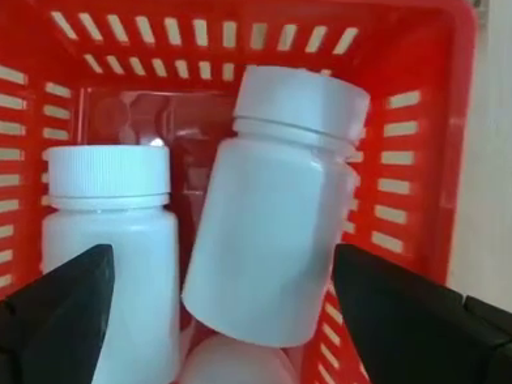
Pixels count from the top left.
Left or right: which lateral move takes the gripper away from the red basket @ [96, 58]?
Right.
In this gripper-camera shot, is the round white cap @ [293, 97] positioned more than 6 centimetres from the fingertips, measured point to point? Return a boolean.
False
Would you say my fingertips are to the left of the bottle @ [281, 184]? Return a boolean.
True
With respect to the round white cap @ [293, 97], does the bottle appear down or up in the frame?
Down.
